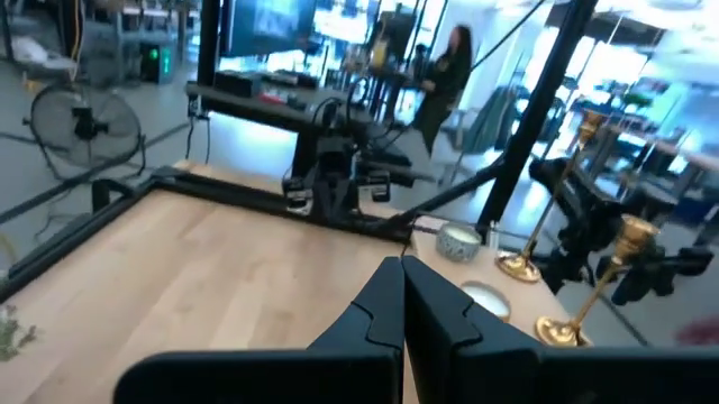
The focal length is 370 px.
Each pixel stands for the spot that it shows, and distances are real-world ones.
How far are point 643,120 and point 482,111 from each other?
5.419 ft

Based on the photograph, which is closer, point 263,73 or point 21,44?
point 263,73

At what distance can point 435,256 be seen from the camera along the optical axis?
1.704 feet

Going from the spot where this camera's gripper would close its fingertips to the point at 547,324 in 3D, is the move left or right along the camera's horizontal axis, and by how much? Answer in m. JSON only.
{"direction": "right", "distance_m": 0.209}

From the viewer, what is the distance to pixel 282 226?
0.776 meters

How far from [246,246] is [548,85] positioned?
0.641 metres

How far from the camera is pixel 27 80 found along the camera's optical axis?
3.509m

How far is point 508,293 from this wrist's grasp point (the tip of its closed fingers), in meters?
0.426

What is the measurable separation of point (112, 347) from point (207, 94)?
2.678 feet

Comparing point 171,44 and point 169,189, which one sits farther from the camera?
point 171,44

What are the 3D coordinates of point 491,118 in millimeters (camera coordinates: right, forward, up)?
(1320, 3698, 891)

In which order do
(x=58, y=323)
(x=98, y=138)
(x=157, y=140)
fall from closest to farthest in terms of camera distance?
(x=58, y=323)
(x=98, y=138)
(x=157, y=140)

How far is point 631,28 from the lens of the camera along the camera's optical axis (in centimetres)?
364.6

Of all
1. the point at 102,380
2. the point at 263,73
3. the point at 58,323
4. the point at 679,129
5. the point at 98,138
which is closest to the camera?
the point at 102,380

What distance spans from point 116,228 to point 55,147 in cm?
222.1

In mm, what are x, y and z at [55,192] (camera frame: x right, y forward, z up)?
(-1820, 2135, 79)

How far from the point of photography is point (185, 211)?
0.728m

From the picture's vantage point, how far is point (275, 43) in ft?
4.186

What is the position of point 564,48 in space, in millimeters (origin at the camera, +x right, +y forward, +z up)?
(364, 647, 282)

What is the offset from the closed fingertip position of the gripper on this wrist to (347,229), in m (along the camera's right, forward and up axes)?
(-0.043, 0.719, -0.035)

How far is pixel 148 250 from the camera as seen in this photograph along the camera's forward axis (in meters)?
0.597

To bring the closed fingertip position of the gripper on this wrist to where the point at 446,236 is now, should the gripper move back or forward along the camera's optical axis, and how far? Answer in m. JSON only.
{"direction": "forward", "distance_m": 0.399}

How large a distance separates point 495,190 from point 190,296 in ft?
2.039

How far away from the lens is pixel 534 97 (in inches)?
27.60

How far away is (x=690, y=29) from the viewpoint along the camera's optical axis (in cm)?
344.9

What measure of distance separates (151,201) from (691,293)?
12.774 feet
